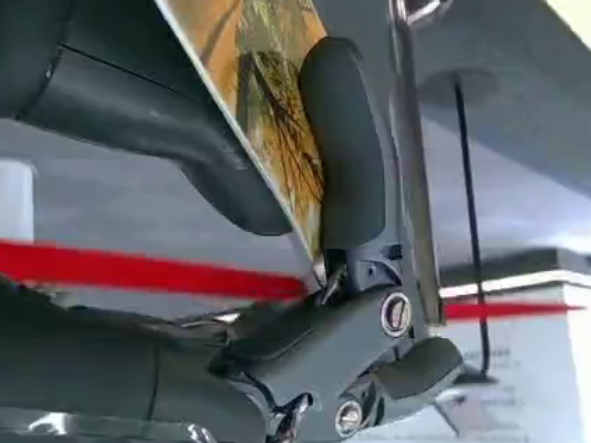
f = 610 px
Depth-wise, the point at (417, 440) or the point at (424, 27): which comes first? The point at (424, 27).
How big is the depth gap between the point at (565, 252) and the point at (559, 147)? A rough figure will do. 2.2 m.
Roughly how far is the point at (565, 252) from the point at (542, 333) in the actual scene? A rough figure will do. 0.7 m.
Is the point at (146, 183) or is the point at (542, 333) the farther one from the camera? The point at (542, 333).
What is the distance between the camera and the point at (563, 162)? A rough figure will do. 2.9 m.
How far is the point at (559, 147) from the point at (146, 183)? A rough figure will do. 2.0 m.
